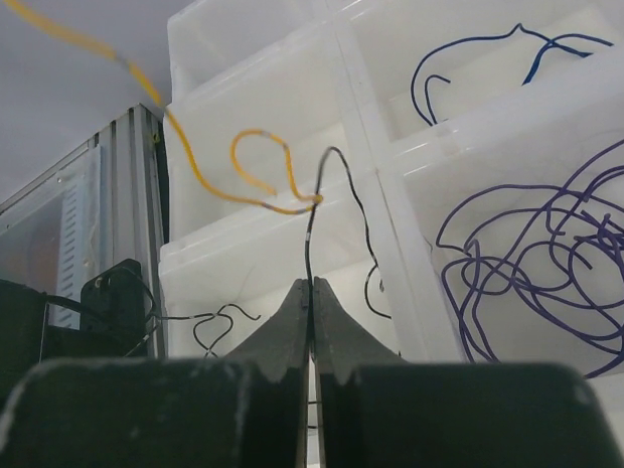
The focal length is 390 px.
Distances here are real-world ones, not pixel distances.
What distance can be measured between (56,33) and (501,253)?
44.9 cm

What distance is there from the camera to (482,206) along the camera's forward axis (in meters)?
0.219

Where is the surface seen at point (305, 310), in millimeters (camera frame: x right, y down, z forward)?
(-2, 21, 109)

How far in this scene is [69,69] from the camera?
0.422m

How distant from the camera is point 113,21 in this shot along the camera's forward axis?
394mm

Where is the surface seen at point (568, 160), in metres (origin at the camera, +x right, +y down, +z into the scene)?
(0.128, -0.037, 0.193)

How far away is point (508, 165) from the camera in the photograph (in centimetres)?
18.9

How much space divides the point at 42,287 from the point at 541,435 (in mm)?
502

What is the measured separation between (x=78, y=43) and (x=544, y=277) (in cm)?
46.7

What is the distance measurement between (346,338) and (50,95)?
495 mm

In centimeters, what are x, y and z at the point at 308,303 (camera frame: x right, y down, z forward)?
(-0.1, 2.1, 11.6)

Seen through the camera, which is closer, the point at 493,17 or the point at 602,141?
the point at 602,141

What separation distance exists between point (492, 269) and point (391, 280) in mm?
81

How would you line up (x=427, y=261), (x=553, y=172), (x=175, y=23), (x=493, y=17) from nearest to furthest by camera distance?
(x=427, y=261) → (x=553, y=172) → (x=493, y=17) → (x=175, y=23)

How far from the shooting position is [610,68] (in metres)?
0.162

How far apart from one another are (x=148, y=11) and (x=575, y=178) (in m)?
0.405

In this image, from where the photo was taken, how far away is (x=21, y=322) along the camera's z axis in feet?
0.764

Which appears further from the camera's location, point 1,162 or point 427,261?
point 1,162

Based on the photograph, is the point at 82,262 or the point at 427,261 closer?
the point at 427,261

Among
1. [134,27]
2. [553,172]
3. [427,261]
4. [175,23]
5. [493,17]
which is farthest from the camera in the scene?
[134,27]

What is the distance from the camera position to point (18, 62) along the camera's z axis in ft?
1.322

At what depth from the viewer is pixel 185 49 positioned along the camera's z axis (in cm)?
36.9

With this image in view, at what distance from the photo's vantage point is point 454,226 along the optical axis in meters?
0.230
